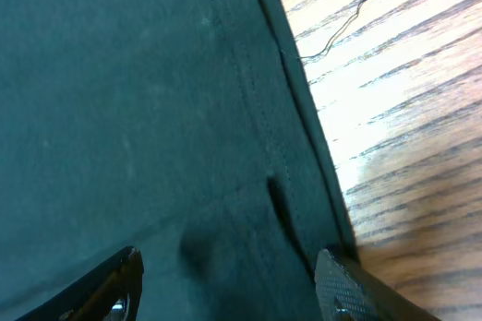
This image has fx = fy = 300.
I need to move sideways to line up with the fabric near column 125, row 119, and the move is 2 inches left.
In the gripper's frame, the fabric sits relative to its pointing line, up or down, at 1 inch up.
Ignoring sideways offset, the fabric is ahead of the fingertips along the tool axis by 3 inches.
